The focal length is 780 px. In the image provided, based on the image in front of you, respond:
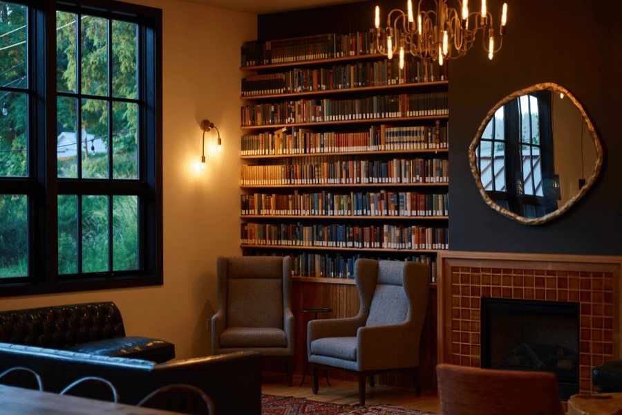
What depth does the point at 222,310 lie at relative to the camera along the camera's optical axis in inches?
279

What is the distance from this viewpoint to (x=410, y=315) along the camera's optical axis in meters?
6.45

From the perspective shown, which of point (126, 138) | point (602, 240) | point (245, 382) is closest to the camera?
point (245, 382)

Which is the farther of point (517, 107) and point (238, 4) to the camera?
point (238, 4)

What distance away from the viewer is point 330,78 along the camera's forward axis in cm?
734

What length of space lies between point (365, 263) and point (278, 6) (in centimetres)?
266

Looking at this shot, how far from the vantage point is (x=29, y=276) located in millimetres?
6289

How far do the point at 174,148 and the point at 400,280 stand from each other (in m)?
2.39

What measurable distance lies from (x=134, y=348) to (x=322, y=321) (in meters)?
1.63

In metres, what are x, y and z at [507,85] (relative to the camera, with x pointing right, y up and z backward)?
(1.57, 0.97, -6.24)

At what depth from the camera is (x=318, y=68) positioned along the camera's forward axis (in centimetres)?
762

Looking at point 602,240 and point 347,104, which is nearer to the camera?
point 602,240

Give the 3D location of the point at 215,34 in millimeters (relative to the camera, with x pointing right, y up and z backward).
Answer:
(-922, 1672, -7590)

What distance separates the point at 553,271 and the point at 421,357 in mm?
1477

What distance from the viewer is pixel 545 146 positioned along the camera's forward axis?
603cm

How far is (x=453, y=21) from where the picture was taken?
6.31 meters

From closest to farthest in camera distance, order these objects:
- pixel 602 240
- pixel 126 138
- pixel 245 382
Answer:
pixel 245 382
pixel 602 240
pixel 126 138

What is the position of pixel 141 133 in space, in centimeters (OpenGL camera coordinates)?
(-154, 67, -709)

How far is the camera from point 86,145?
668cm

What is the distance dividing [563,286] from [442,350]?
1.15 meters

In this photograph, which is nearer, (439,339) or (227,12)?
(439,339)

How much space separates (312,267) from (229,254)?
882 millimetres

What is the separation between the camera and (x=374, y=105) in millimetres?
7082
